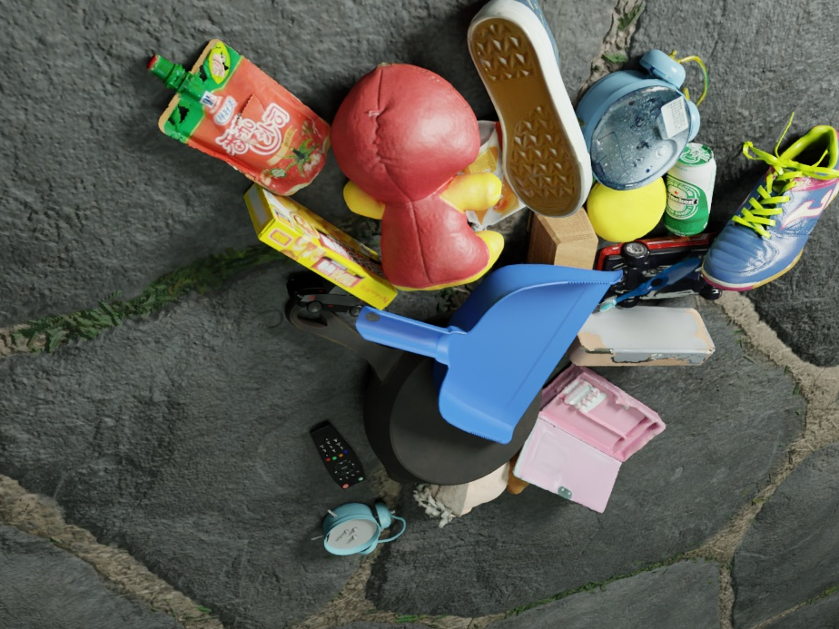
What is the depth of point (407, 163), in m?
0.70
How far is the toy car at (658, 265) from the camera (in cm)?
101.0
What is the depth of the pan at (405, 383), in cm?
94.1
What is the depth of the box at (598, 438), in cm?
117.2
